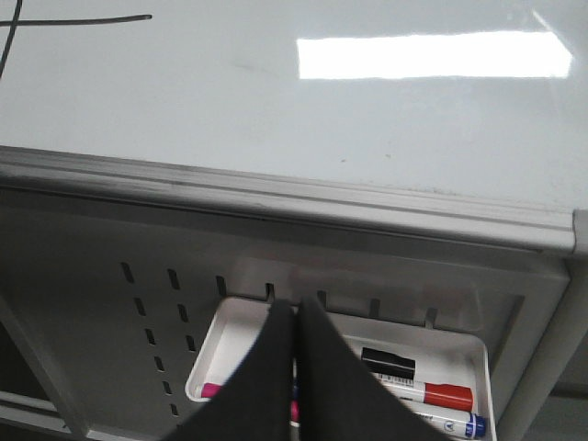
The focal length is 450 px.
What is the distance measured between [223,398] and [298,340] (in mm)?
25

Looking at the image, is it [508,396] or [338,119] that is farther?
[508,396]

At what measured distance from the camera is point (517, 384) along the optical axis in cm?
35.3

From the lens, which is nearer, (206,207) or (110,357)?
(206,207)

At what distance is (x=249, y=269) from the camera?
0.357m

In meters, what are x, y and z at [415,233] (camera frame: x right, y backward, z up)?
(0.060, -0.227, -0.012)

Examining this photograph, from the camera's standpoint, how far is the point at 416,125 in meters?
0.232

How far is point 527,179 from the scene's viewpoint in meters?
0.221

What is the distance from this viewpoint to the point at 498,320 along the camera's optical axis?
324mm

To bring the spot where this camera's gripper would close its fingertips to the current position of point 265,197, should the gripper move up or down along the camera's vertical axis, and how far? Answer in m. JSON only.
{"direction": "up", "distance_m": 0.039}

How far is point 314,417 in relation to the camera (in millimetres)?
71

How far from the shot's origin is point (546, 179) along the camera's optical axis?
22.0 centimetres

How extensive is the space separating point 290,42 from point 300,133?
0.052m

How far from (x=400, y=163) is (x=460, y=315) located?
16.8 centimetres

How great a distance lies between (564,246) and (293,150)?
0.139 metres

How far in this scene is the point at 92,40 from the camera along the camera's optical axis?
265mm

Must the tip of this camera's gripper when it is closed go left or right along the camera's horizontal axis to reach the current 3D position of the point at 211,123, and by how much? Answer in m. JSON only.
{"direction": "left", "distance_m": 0.048}

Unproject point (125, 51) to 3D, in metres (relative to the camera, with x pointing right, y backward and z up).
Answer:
(-0.099, -0.261, 0.091)

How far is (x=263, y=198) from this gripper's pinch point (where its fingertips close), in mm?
130

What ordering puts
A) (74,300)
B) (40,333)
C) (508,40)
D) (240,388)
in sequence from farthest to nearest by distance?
(40,333) → (74,300) → (508,40) → (240,388)

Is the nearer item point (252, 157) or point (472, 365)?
point (252, 157)

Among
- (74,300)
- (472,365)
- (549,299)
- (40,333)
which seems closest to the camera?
(549,299)

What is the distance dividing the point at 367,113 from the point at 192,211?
0.454 feet

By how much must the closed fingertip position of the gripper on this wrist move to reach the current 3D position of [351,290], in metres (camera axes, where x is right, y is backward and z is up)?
(0.041, -0.236, -0.031)

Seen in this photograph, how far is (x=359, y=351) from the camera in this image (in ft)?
1.103

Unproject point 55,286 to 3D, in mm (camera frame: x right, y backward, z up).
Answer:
(-212, -397, -66)

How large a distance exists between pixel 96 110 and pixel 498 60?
0.719 ft
